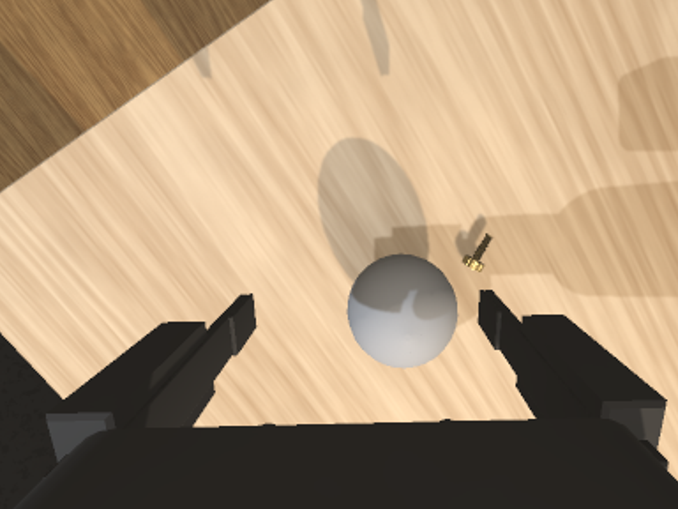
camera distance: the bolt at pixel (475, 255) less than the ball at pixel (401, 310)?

no

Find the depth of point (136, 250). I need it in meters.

roughly 0.241 m

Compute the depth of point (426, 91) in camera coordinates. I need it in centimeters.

roughly 18.9 cm

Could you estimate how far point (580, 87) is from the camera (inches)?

roughly 7.0 in

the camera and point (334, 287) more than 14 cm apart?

yes

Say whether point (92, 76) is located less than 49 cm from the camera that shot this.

no

